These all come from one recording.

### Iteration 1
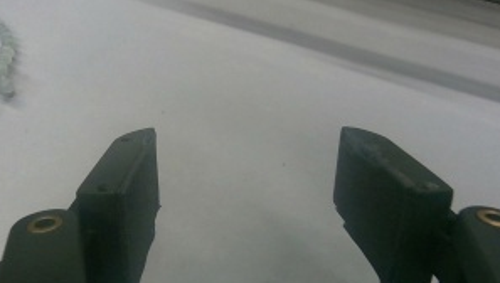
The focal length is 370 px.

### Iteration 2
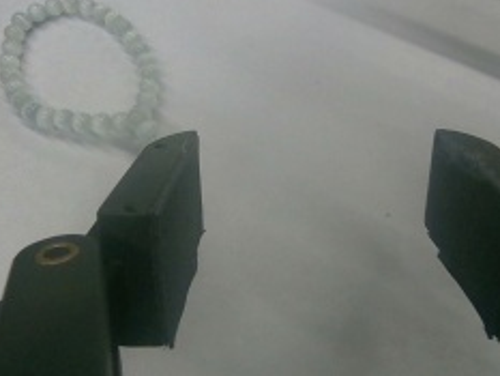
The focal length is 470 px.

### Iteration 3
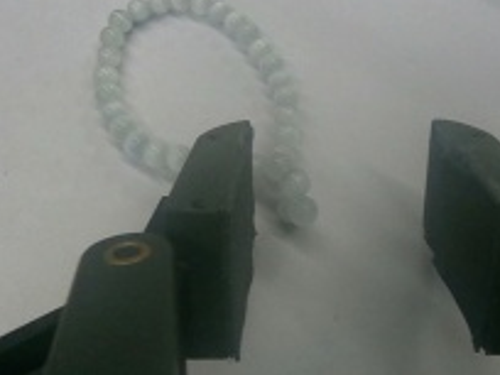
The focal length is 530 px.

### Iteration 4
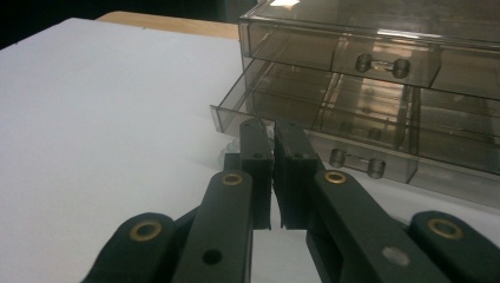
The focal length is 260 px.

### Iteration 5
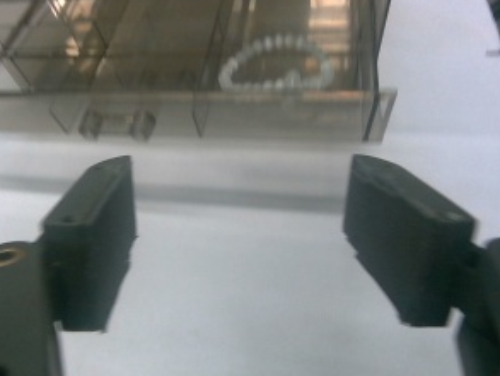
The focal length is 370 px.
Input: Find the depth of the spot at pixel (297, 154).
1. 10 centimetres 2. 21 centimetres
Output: 2
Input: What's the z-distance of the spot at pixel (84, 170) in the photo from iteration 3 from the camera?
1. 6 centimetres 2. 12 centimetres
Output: 2
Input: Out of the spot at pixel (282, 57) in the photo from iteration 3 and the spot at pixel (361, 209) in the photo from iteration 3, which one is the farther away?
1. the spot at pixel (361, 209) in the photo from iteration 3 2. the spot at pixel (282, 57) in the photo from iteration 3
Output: 2
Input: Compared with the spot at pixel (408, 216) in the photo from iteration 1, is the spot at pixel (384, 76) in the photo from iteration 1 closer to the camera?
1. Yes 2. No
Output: 2
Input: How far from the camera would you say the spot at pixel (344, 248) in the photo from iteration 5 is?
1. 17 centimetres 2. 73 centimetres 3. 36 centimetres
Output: 1
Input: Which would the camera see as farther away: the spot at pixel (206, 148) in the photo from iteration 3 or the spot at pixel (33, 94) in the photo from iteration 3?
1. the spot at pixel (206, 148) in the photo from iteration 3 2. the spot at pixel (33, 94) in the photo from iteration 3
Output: 2
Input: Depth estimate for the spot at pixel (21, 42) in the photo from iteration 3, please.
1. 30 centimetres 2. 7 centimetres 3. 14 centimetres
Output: 3
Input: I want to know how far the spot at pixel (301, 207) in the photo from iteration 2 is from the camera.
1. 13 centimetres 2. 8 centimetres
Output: 1
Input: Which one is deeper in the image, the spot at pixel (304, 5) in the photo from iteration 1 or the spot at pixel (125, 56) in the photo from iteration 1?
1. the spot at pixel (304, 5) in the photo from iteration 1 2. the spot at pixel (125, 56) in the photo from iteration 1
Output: 1
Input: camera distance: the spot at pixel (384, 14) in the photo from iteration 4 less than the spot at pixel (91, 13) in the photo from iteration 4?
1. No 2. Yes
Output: 2
